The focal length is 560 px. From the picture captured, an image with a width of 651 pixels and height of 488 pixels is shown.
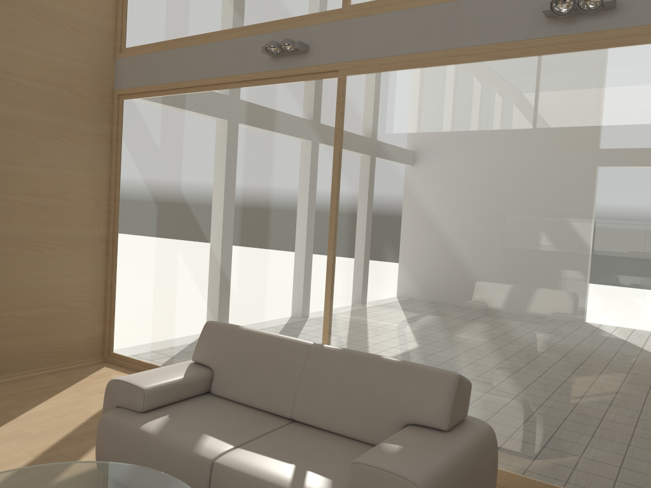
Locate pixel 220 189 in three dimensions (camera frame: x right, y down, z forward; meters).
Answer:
(-0.89, -0.46, 4.79)

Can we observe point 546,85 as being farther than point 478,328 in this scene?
No

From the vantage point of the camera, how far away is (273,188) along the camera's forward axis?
4.47m

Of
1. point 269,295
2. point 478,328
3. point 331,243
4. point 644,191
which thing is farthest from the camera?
point 269,295

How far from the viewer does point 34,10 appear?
4842mm

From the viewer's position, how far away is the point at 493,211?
11.4ft

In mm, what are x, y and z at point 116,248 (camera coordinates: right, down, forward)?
(-2076, 47, 5588)

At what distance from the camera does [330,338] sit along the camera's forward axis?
4.14 metres

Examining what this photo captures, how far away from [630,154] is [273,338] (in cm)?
226

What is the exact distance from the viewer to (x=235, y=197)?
4691mm

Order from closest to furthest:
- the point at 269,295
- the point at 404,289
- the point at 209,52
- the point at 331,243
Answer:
the point at 404,289 < the point at 331,243 < the point at 269,295 < the point at 209,52

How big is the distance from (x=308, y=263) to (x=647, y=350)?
2.29m

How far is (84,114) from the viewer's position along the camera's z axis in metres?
5.30

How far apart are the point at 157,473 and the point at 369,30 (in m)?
3.08

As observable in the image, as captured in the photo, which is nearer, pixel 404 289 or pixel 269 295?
pixel 404 289

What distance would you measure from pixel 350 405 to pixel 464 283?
1.13m

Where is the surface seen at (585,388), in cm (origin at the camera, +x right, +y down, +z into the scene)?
(147, 82, 318)

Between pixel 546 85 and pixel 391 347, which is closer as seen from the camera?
pixel 546 85

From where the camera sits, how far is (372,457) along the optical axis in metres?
2.40

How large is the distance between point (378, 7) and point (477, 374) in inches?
100

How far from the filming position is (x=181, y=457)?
2.75 meters

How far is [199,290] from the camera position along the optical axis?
4.94 meters

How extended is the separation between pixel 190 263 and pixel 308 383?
2.23 metres
